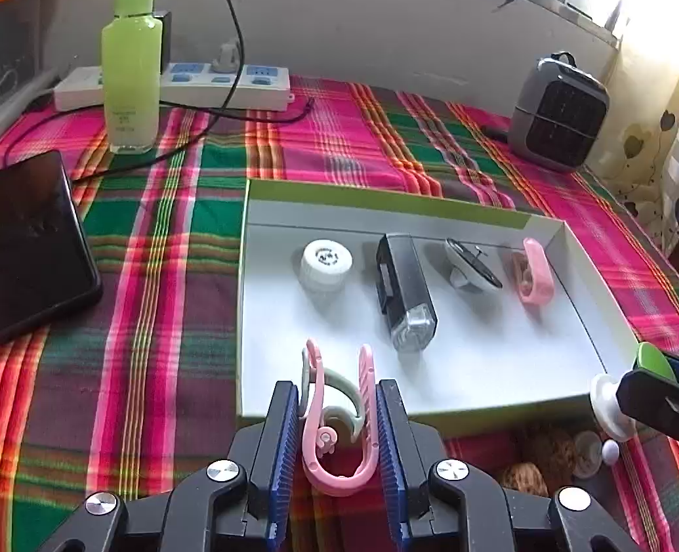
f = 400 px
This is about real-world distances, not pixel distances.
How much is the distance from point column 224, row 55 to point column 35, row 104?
They're about 22.8 cm apart.
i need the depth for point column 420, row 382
About 19.8 cm.
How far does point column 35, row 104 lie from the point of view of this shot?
Its depth is about 33.2 cm.
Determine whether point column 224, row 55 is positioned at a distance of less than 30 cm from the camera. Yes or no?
No.
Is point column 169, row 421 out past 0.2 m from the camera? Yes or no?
No.
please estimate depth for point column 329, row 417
Depth: 11.9 cm.
